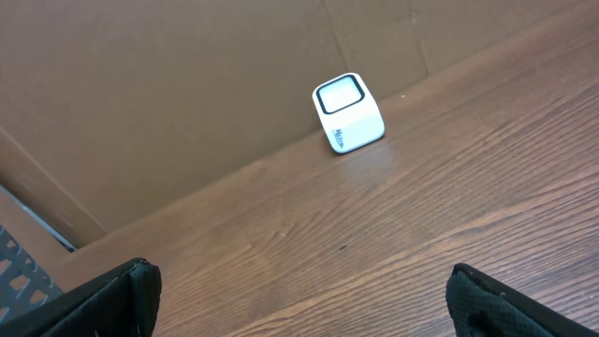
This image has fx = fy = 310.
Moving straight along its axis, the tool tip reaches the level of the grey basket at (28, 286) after 4.8in.
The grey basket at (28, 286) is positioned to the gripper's left.
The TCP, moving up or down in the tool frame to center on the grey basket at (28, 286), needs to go 5.5in down.
